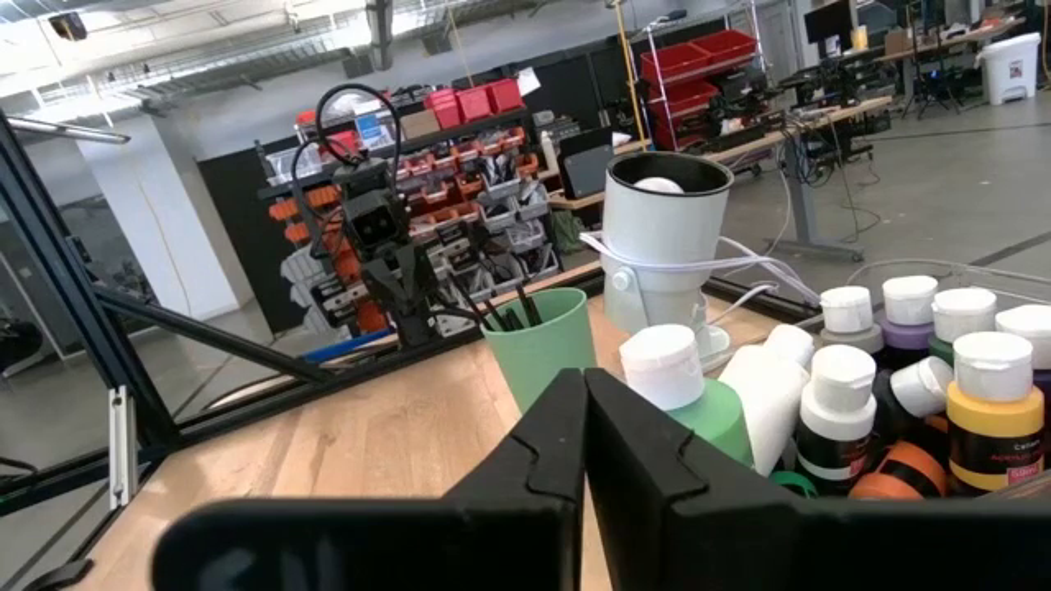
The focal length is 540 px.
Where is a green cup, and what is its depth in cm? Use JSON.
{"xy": [549, 347], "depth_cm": 38.9}
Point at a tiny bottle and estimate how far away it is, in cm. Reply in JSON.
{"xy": [907, 322], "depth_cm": 30.6}
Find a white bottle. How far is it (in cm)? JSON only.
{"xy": [838, 409], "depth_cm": 26.7}
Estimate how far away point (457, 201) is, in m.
2.273
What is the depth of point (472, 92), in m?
2.168
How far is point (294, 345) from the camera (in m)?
3.371
